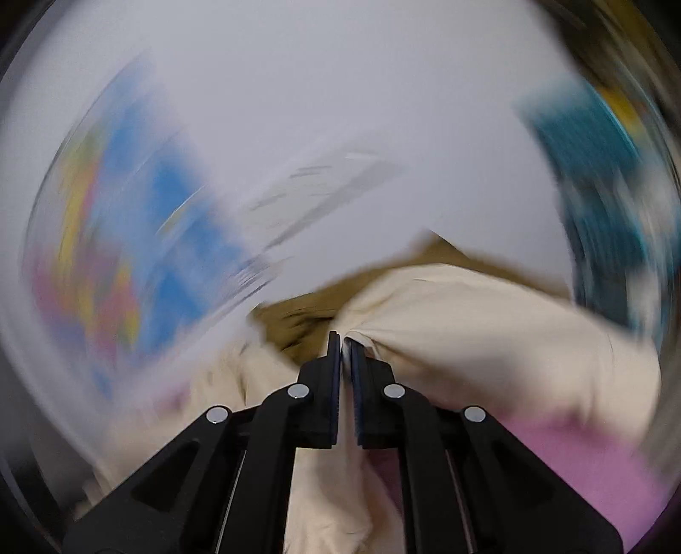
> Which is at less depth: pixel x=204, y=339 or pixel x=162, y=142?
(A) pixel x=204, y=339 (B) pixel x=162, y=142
(B) pixel x=162, y=142
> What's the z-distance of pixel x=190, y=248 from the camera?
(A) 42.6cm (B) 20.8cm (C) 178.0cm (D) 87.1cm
(A) 42.6cm
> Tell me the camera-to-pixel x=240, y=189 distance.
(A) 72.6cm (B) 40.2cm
(B) 40.2cm
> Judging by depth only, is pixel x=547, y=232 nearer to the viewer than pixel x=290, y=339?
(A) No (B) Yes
(A) No
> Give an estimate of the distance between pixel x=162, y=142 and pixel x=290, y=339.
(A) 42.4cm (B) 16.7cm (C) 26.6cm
(A) 42.4cm
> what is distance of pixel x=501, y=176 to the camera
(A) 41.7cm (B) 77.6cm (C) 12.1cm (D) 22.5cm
(A) 41.7cm
